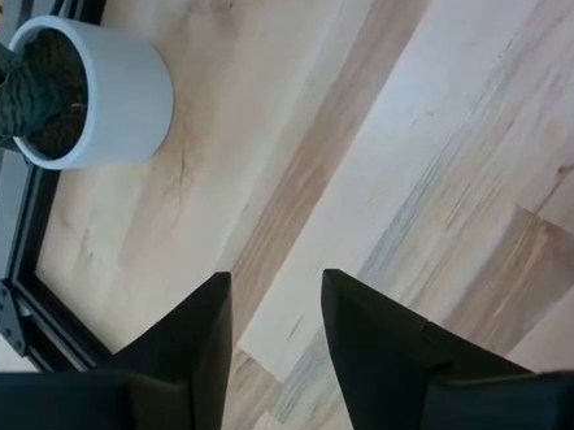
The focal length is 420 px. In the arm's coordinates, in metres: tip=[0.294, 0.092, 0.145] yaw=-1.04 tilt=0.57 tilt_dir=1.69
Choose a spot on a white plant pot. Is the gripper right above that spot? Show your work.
White plant pot: pixel (96, 100)
Where the gripper would land: (393, 217)
Gap right in the image ≈ -0.161 m
Gap up in the image ≈ 0.070 m
Image right, in the arm's axes = (cos(yaw), sin(yaw)) = (cos(-1.04), sin(-1.04)) = (0.506, -0.862)
Image up, in the arm's axes = (-sin(yaw), cos(yaw)) = (0.862, 0.506)
Move = gap right * image right + gap up * image up = -0.161 * (0.506, -0.862) + 0.070 * (0.862, 0.506) = (-0.021, 0.174) m
Goal = tip + move = (0.294, 0.092) + (-0.021, 0.174) = (0.273, 0.266) m
Distance to move = sqrt((-0.021)^2 + 0.174^2) = 0.175 m
Lined up (within 0.02 m)? 0.175 >= 0.02, so no
